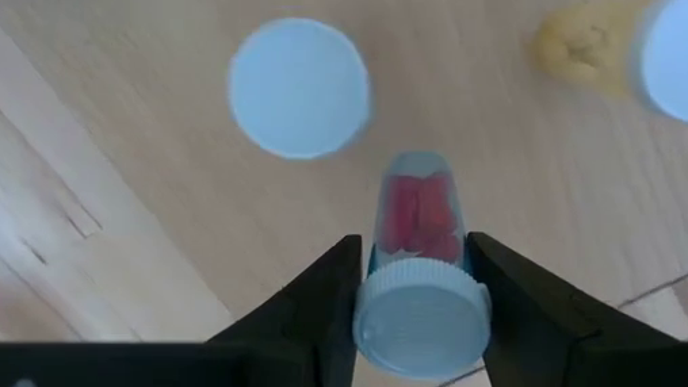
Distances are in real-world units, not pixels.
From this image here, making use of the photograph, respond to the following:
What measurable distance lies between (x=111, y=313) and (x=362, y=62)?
21.3cm

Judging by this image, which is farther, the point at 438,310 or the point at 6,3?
the point at 6,3

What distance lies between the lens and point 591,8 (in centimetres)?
12.0

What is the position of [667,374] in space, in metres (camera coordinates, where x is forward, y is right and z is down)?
(0.040, 0.031, 0.017)

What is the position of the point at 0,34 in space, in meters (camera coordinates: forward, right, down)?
(0.186, -0.142, -0.066)

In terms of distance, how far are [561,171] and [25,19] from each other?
18.1cm

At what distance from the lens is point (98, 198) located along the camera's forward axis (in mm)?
210

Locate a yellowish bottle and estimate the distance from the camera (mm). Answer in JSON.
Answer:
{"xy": [661, 43], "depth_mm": 73}

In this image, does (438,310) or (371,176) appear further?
(371,176)

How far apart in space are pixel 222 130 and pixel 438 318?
9.9cm

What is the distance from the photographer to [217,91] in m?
0.145

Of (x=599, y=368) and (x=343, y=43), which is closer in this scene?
(x=599, y=368)

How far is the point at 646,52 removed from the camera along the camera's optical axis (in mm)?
74

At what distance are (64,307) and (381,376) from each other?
16.6 cm

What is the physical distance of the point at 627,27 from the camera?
0.271 feet

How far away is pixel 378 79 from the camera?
14.0 centimetres

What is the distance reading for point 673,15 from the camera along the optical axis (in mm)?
71

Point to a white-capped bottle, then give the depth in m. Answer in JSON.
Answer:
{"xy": [301, 87], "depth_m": 0.082}

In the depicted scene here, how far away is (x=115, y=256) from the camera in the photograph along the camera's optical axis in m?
0.221

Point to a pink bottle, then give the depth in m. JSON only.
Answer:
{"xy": [417, 225], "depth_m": 0.102}
